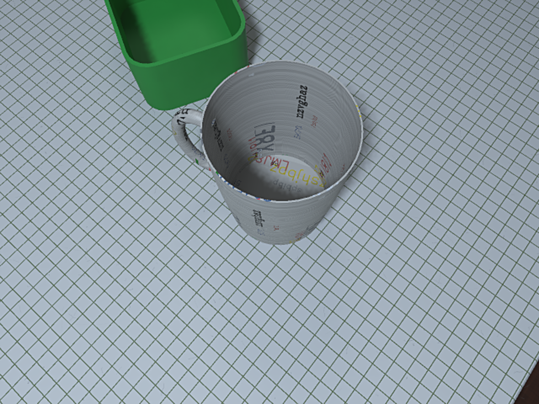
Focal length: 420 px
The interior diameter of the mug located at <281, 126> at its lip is 9.5 centimeters.
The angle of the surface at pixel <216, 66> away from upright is 0 deg.
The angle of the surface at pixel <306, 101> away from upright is 3 deg.
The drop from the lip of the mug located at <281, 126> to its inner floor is 11.9 centimeters.
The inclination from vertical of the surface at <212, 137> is 2 deg.
